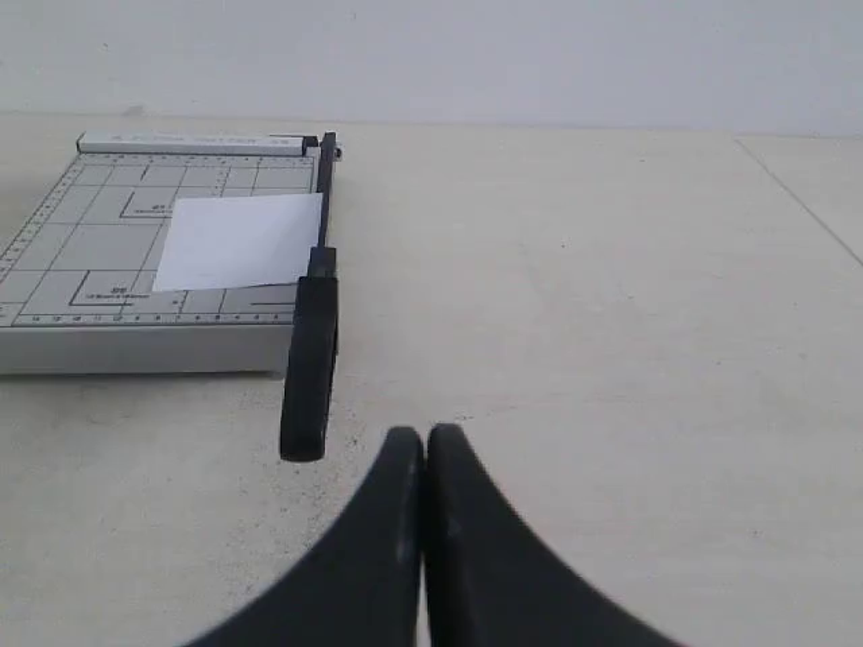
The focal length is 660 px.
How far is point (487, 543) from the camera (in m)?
0.08
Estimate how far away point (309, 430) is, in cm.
26.5
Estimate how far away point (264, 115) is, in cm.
65.8
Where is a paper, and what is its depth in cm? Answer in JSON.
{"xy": [225, 241], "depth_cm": 41.3}
